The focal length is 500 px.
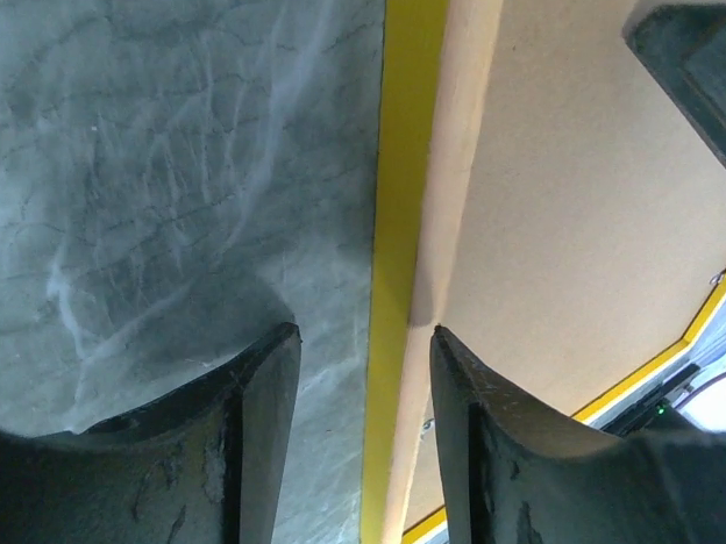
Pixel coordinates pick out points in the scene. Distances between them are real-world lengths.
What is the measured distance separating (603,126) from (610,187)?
0.122ft

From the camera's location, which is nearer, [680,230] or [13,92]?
[13,92]

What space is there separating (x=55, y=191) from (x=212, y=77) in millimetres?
36

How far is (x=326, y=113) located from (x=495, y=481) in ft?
0.278

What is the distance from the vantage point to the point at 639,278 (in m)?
0.278

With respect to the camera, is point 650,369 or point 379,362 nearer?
point 379,362

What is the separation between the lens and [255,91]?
103mm

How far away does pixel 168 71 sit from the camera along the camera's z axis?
0.303ft

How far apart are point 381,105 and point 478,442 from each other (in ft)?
0.269

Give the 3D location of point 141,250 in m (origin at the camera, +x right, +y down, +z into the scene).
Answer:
(-0.048, -0.005, 0.110)

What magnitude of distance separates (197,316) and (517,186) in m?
0.107

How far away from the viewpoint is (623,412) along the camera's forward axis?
0.518 meters

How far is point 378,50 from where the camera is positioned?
11.3cm

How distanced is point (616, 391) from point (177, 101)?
0.396 m

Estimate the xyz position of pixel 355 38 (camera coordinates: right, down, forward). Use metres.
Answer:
(-0.001, -0.050, 0.108)

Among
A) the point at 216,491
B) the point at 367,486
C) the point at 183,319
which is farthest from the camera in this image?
the point at 367,486

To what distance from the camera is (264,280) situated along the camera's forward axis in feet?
0.443

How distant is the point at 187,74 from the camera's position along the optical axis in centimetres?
9.4

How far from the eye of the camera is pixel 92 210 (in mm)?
100

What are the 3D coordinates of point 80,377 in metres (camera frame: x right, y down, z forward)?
(-0.067, 0.025, 0.121)

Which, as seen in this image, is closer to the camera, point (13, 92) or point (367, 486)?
point (13, 92)

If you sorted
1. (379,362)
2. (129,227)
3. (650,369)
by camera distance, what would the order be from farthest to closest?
(650,369), (379,362), (129,227)

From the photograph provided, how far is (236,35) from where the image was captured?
9.5 centimetres
